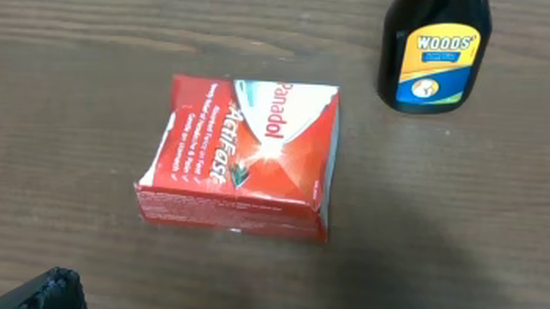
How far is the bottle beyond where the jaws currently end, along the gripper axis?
15.8cm
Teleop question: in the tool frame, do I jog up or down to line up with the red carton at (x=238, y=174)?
down
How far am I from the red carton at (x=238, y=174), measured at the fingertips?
12.8cm
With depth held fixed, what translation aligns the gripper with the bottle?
right 5.7cm and up 0.5cm
